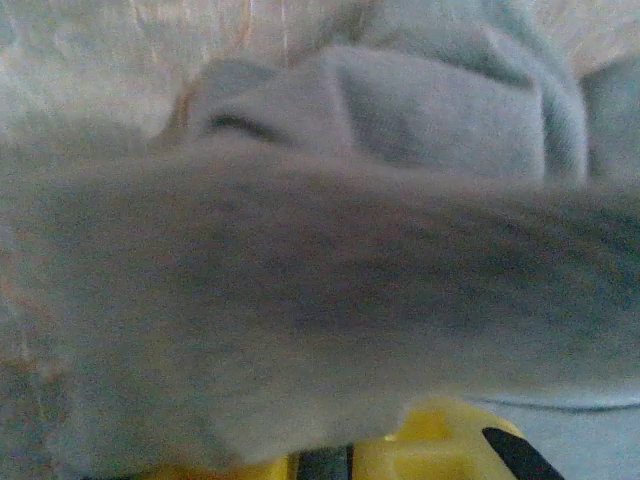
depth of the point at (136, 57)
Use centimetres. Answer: Somewhere near 7.6 cm.
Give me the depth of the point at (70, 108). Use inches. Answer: Roughly 2.8 in.
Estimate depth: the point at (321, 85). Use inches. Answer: Somewhere near 4.0 in.
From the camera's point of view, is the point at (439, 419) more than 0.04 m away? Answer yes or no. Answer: Yes
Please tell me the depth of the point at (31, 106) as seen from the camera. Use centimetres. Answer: Close to 6.9 cm.
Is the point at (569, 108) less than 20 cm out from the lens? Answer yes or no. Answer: Yes
